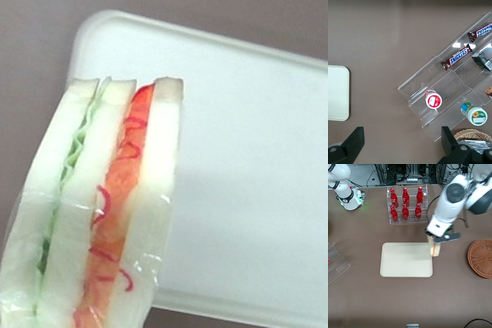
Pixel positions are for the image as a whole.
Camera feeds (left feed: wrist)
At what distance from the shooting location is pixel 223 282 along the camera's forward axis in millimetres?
488

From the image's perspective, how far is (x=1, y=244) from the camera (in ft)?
1.466

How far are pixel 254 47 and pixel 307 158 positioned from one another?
11.9 cm

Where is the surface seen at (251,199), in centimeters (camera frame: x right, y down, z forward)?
(8.4, 3.6, 48.3)

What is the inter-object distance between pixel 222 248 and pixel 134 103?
329 millimetres

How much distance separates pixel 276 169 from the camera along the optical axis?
0.484 metres

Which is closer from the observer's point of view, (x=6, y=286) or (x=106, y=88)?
(x=6, y=286)

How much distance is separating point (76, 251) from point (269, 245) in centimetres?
38.5

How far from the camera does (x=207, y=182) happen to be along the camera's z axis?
47.3 cm

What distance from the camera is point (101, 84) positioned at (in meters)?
0.192

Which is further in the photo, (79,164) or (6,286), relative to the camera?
(79,164)

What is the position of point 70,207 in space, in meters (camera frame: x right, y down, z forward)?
(-0.028, 0.013, 0.143)

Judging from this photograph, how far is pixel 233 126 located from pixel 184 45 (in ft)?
0.291

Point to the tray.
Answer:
(297, 194)

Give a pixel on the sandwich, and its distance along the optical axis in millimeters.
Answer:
(95, 244), 138 millimeters

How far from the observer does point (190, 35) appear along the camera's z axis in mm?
454

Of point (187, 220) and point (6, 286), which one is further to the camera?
point (187, 220)

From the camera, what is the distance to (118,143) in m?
0.166

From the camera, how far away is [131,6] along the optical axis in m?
0.443
